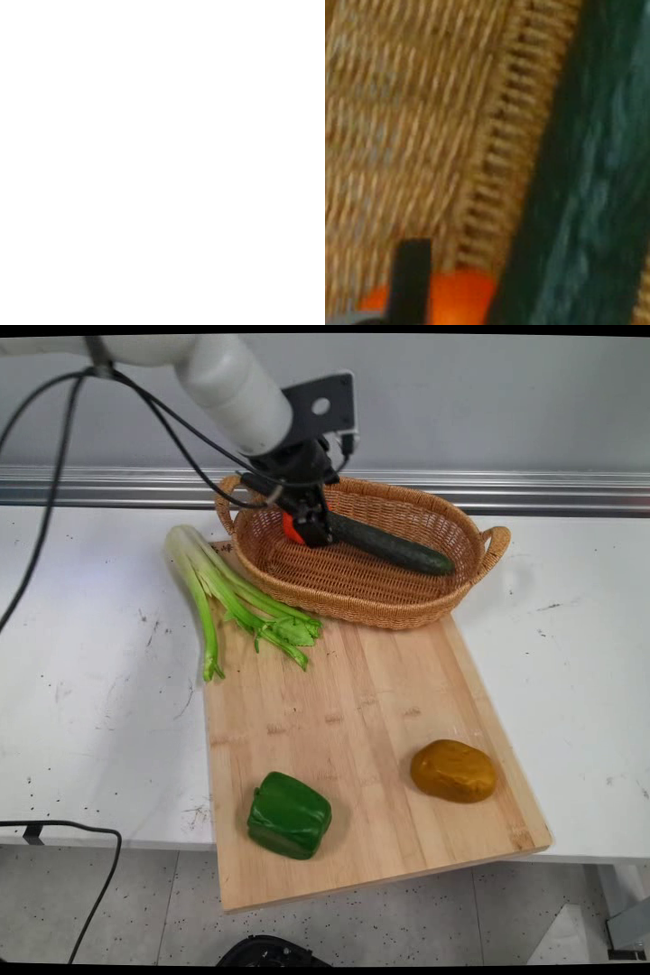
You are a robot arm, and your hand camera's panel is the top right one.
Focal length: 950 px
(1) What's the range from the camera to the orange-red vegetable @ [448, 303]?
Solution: Close to 26.3 cm.
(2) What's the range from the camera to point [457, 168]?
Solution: Close to 29.9 cm.
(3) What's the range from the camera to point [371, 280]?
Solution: Close to 29.0 cm.
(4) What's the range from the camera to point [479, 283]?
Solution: Close to 27.7 cm.
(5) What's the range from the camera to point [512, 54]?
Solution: Close to 29.8 cm.
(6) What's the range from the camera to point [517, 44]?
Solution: Close to 29.7 cm.
